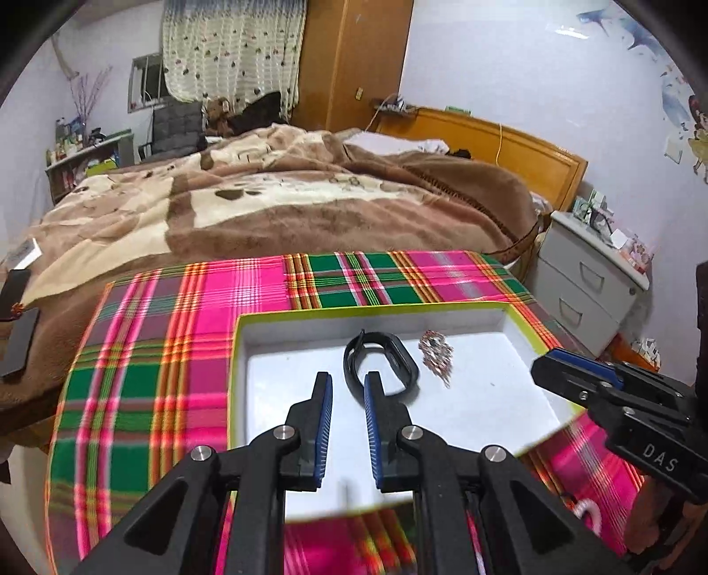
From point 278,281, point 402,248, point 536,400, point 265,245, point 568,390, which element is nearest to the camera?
point 568,390

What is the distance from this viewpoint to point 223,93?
5.152 feet

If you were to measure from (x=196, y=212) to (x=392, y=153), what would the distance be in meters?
1.05

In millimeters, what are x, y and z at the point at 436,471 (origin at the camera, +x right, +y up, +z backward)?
(23, -43, -60)

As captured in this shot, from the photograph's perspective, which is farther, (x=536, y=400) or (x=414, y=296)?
(x=414, y=296)

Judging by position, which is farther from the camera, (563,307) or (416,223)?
(563,307)

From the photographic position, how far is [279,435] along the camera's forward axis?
76mm

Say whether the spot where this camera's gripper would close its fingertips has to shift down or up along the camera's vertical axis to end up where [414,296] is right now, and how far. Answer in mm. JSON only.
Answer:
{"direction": "up", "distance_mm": 50}

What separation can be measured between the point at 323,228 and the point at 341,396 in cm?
43.3

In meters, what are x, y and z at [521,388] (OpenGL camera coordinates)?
(0.168, -0.078, -0.222)

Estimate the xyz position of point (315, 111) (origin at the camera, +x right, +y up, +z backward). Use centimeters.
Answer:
(-27.0, 149.5, -164.5)

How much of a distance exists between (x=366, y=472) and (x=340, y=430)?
3.6cm

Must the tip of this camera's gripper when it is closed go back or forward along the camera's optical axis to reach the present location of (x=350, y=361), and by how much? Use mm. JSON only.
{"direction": "forward", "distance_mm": 77}

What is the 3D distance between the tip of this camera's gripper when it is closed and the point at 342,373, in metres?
0.09

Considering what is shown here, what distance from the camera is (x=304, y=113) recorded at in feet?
5.86

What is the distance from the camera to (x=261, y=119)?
177.4 cm

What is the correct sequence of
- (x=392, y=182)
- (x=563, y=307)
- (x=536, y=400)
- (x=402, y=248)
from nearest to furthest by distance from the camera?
(x=536, y=400) → (x=402, y=248) → (x=563, y=307) → (x=392, y=182)

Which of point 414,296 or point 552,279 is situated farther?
point 552,279

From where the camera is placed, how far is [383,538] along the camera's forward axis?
12.2 centimetres

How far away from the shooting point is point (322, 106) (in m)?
1.54

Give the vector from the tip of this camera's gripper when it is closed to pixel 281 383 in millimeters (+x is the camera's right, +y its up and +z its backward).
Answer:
(-53, -23, -70)

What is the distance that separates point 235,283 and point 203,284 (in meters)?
0.04

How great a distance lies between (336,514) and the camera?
0.431 ft

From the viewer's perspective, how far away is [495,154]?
1.07 metres

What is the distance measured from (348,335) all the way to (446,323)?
0.10 meters

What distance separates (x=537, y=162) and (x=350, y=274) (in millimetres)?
1211

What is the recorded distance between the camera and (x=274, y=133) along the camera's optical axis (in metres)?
1.08
